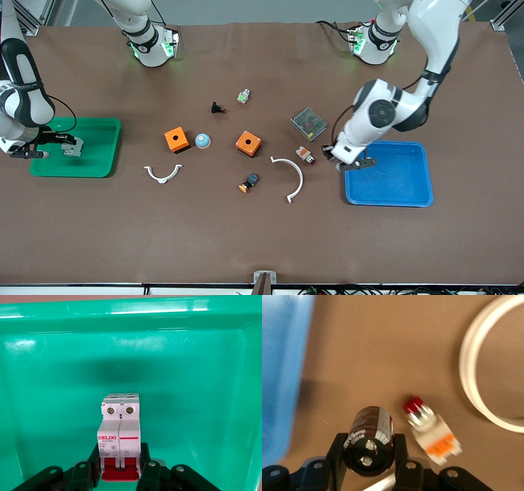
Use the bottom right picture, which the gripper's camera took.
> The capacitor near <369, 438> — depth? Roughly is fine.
Approx. 5 in
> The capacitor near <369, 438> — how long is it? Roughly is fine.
Approx. 2 in
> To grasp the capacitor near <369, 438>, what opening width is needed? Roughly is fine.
Approx. 1 in
